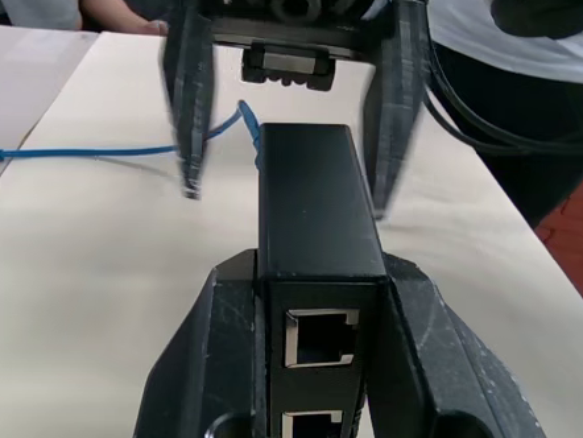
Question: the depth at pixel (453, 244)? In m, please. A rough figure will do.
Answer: 0.36

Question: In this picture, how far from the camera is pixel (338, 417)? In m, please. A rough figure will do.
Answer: 0.09

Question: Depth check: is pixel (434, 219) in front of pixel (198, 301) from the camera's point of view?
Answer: no

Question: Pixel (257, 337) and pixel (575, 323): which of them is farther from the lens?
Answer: pixel (575, 323)

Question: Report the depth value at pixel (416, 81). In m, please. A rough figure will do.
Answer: 0.15

